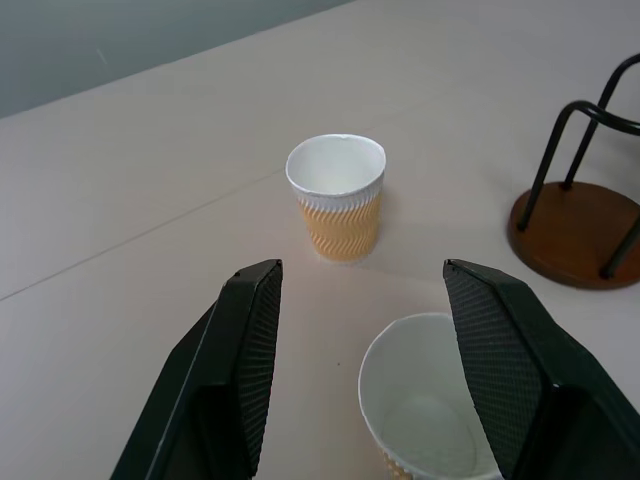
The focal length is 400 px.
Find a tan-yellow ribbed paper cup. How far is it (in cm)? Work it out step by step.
Pixel: (334, 170)
Edge pixels: (325, 257), (339, 134)
Size in the image = √((339 − 325)² + (257 − 134)²) = 124 px
Physical size ≈ 9.7 cm
Depth = focal length × physical size / size in the image = 400 × 9.7 / 124 = 31.3 cm
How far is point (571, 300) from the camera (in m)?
0.282
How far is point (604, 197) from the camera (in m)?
0.334
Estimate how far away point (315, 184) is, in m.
0.314
